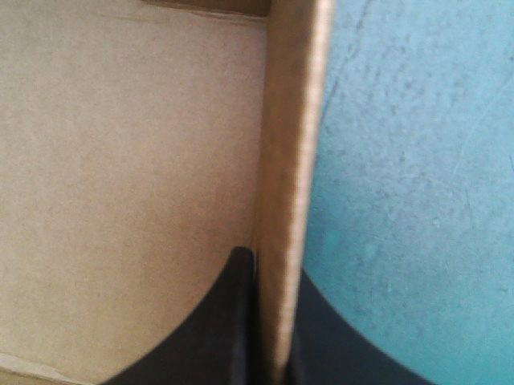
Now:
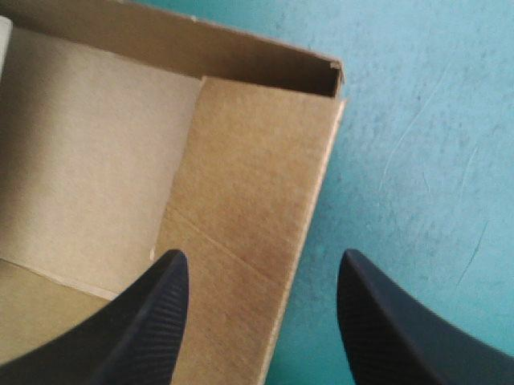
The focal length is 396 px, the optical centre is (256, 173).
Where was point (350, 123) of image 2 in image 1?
[421, 87]
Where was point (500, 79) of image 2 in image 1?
out of view
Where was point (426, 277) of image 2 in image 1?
[505, 290]
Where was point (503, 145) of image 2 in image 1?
out of view
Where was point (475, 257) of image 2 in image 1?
out of view
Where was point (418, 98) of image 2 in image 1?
[510, 59]
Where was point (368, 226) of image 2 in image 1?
[435, 222]
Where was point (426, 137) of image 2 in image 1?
out of view
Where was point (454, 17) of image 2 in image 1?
out of view
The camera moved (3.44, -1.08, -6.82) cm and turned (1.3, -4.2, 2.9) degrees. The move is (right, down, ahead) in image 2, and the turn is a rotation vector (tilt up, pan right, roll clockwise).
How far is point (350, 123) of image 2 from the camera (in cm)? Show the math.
In image 1: (421, 87)
Lens distortion: small
Without the rotation = (421, 87) rotated by (-1.3, 4.2, -2.9) degrees = (451, 84)
Disparity in x = 451 - 350 = 101 px
Pixels from centre = 451 - 256 = 195 px
Depth = (focal length · move right - pixels from centre · move ahead) / disparity = (396 · 3.44 - 195 · (-6.82)) / 101 = (1362.24 - (-1329.9)) / 101 = 2692.14 / 101 = 26.7 cm
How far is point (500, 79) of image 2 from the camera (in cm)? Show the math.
In image 1: out of view, so can't triangulate
Depth ≈ 25.6 cm
